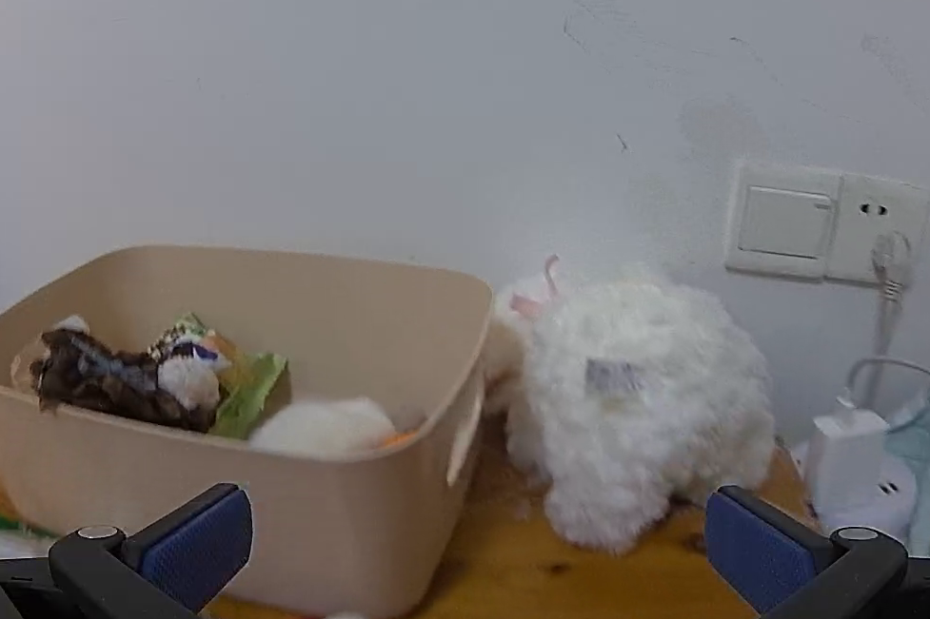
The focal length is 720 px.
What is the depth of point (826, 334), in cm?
54.0
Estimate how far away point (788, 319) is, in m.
0.539
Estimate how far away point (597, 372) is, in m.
0.327
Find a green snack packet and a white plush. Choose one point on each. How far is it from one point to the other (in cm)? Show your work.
Green snack packet: at (257, 382), depth: about 45.9 cm
White plush: at (670, 413), depth: about 33.9 cm
Difference in the image plane: about 24.2 cm
Depth difference = 45.9 - 33.9 = 12.0 cm
Distance = sqrt(difference in the image plane^2 + depth difference^2) = sqrt(24.2^2 + 12.0^2) = 27.0 cm
